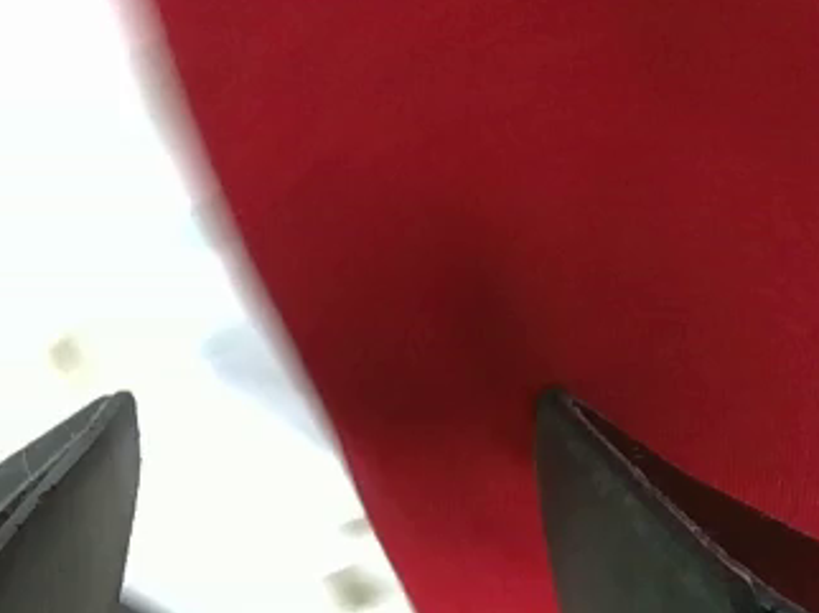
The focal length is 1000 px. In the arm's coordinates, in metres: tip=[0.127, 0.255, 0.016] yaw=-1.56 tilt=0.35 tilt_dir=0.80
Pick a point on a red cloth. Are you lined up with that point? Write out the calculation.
Red cloth: at (654, 29)
Going straight down, the gripper lands at: (351, 368)
Error right in the picture ≈ 0.036 m
Error up in the picture ≈ 0.059 m
Picture right, in the arm's axes = (cos(yaw), sin(yaw)) = (cos(-1.56), sin(-1.56)) = (0.011, -1.000)
Picture up, in the arm's axes = (-sin(yaw), cos(yaw)) = (1.000, 0.011)
Move = error right · picture right + error up · picture up = 0.036 · (0.011, -1.000) + 0.059 · (1.000, 0.011) = (0.059, -0.035) m
Goal = tip + move = (0.127, 0.255) + (0.059, -0.035) = (0.186, 0.220) m
Distance to move = √(0.059² + (-0.035)²) = 0.069 m
Lined up (within 0.02 m)? 0.069 ≥ 0.02, so no
